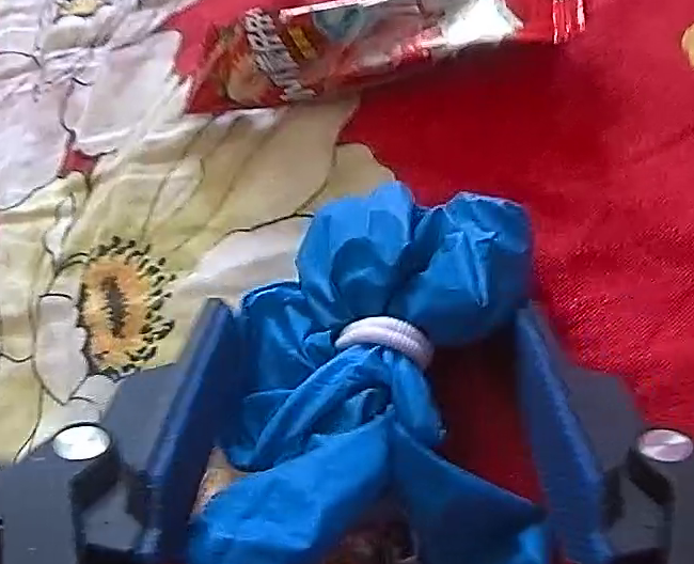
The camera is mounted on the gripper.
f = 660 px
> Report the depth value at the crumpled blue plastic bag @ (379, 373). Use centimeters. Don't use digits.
eleven centimetres
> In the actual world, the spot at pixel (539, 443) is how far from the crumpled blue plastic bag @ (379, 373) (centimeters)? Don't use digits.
three centimetres
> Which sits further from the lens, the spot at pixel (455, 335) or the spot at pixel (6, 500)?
the spot at pixel (455, 335)
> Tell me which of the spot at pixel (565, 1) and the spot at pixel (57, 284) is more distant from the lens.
the spot at pixel (57, 284)
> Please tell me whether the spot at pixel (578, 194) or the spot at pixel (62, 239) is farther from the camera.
the spot at pixel (62, 239)
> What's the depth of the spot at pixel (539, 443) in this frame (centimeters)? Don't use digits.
ten centimetres
